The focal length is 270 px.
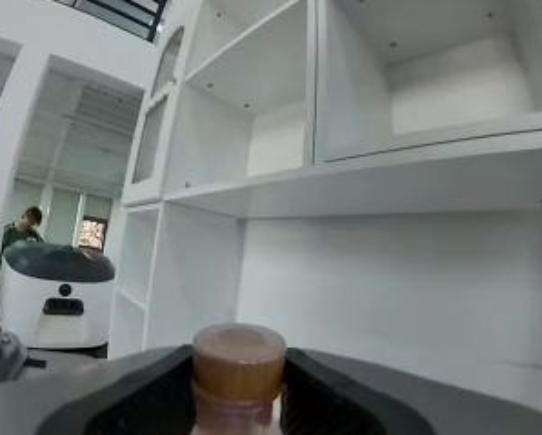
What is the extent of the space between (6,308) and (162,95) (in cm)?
101.3

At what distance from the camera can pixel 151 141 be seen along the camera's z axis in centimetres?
70.3

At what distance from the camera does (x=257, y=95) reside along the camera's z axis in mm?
683

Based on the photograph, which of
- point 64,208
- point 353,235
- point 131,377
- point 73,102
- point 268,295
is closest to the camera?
point 131,377

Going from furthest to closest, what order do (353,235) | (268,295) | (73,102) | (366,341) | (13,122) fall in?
(73,102) → (13,122) → (268,295) → (353,235) → (366,341)

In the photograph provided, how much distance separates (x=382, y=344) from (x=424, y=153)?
371 mm

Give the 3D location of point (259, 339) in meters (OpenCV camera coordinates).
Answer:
(-0.004, 0.045, 0.096)

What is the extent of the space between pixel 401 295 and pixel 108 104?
9.384 ft

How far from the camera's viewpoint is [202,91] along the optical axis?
0.67 metres

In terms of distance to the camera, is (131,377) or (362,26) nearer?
(131,377)

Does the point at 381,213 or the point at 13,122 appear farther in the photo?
the point at 13,122

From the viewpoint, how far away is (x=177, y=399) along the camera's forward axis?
0.08m

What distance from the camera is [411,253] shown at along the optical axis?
45.5 cm

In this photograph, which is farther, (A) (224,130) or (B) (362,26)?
(A) (224,130)

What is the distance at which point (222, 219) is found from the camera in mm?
703

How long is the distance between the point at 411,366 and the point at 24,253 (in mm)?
1306

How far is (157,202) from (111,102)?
235.1 centimetres

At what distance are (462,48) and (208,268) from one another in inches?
28.43

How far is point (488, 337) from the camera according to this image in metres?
0.34

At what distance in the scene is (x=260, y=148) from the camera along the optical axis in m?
0.75

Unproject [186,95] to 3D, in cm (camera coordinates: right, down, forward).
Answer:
(-20.7, -30.6, 63.2)

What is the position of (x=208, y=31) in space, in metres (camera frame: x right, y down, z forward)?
(-0.169, -0.529, 0.681)

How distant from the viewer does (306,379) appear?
83 millimetres
